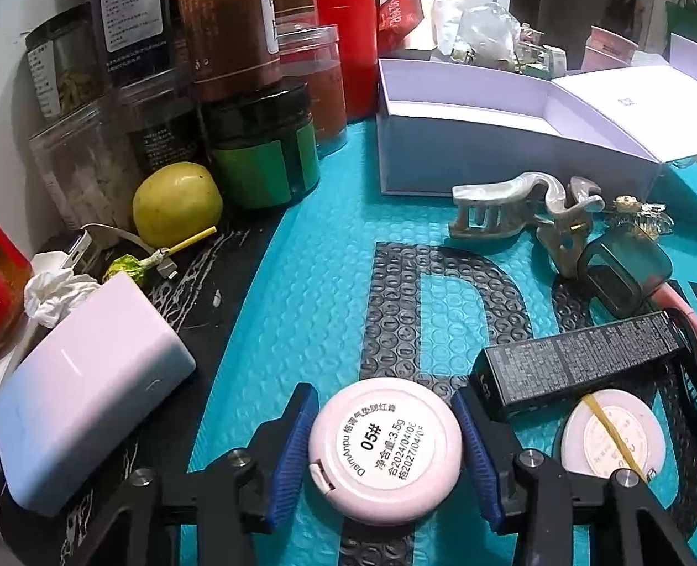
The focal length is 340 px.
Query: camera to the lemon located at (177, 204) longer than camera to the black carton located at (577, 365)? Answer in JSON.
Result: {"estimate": true}
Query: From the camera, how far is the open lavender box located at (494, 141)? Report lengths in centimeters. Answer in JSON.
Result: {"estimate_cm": 18.7}
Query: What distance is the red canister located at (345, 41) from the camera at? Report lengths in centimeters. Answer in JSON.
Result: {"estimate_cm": 26.4}
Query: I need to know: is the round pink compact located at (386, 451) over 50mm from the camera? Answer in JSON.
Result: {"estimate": true}
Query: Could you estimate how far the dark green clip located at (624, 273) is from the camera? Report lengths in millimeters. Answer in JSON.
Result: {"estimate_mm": 126}
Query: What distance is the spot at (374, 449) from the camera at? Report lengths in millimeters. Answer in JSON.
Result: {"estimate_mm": 92}
